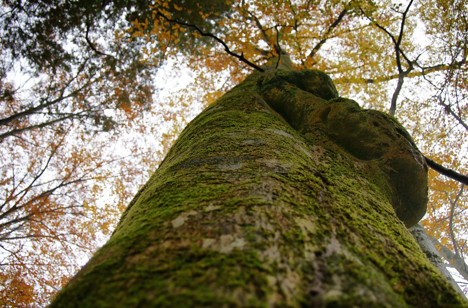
Along the viewing direction, how far away is the tree branch seen at x=216, y=39?
(a) 3.38 m
(b) 6.36 m
(c) 1.79 m
=> (a) 3.38 m
